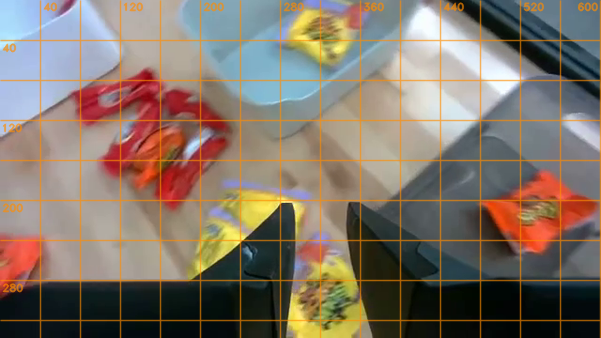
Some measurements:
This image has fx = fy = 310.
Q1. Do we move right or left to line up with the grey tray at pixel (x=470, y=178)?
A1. right

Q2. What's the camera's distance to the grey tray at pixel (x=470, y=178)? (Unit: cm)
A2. 28.0

